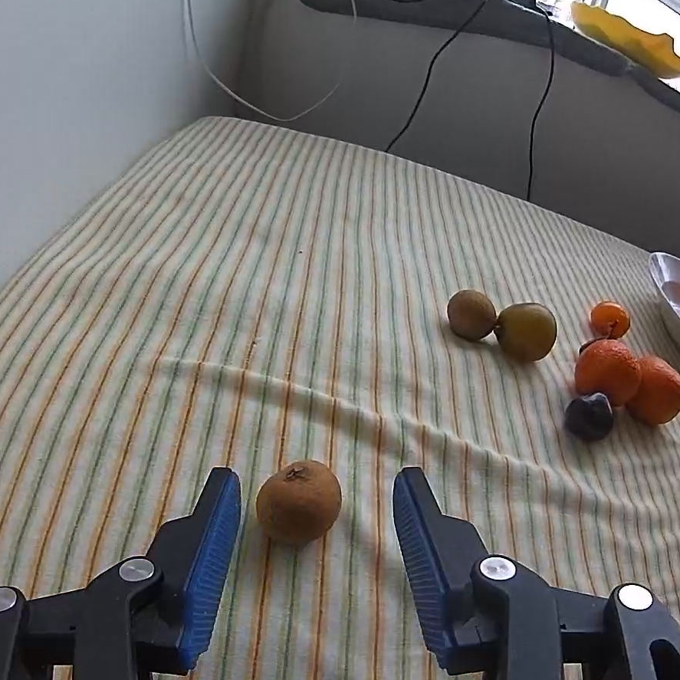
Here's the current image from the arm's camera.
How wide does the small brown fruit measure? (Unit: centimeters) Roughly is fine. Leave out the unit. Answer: 3
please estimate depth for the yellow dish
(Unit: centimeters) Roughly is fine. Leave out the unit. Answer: 40
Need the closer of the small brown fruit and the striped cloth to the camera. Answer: small brown fruit
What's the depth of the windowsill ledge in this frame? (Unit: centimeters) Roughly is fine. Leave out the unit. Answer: 40
